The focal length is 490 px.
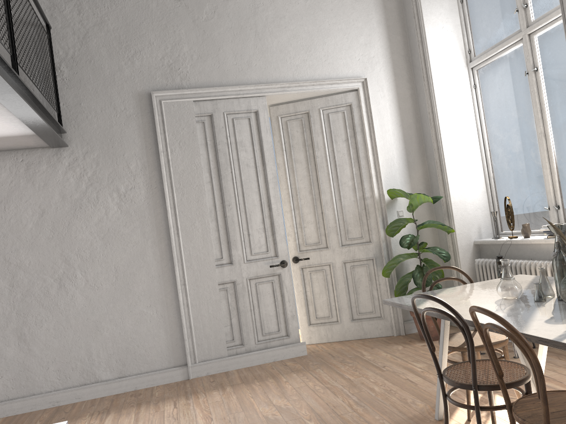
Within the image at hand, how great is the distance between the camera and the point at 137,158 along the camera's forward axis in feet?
16.2

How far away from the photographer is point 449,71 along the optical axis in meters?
5.43

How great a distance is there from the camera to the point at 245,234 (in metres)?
5.19

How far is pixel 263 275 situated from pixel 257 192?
2.92ft

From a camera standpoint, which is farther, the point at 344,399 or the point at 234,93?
the point at 234,93

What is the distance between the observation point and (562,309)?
232cm

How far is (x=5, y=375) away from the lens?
4.55 metres

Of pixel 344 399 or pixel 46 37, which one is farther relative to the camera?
pixel 46 37

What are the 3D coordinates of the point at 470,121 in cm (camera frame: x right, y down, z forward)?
(209, -105, 545)

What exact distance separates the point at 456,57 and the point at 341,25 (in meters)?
1.34

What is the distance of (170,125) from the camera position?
5042 mm

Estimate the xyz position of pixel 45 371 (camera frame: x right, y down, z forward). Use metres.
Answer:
(-2.24, 1.47, 4.63)

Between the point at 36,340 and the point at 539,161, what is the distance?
5.08m

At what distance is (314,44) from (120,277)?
326 centimetres

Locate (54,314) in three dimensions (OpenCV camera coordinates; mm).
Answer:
(-2181, 943, 4677)

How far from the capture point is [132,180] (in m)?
4.92

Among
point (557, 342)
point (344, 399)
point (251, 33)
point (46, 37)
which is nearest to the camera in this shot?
point (557, 342)

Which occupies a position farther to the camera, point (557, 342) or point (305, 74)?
point (305, 74)

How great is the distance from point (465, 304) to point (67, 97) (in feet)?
13.5

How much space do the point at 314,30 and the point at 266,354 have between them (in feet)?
11.7

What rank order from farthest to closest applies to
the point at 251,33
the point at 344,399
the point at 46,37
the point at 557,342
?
the point at 251,33 → the point at 46,37 → the point at 344,399 → the point at 557,342

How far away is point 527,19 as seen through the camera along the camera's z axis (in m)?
4.60

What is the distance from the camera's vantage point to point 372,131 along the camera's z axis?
553cm
